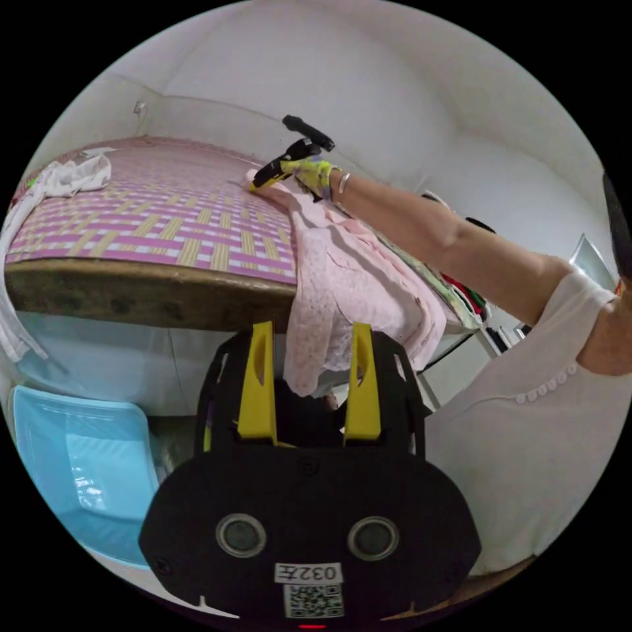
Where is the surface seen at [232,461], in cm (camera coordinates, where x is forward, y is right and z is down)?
(4.5, -2.7, 4.4)

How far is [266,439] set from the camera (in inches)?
2.36

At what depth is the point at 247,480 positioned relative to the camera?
4.0cm

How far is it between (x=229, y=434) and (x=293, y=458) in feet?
0.092

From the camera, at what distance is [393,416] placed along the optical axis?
6.6 centimetres

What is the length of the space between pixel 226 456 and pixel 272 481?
0.68 inches

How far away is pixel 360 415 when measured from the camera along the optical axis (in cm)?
6.7

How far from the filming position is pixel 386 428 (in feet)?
0.202

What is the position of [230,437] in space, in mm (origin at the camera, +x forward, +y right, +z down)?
(57, -33, 43)

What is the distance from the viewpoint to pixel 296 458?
47 mm

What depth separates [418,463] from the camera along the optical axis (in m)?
0.044

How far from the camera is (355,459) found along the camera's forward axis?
0.154 feet

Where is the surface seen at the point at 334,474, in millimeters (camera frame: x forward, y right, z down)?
(43, 5, 44)

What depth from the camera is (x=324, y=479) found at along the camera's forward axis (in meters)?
0.042

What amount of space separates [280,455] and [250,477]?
0.012m

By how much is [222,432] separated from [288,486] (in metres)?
0.034
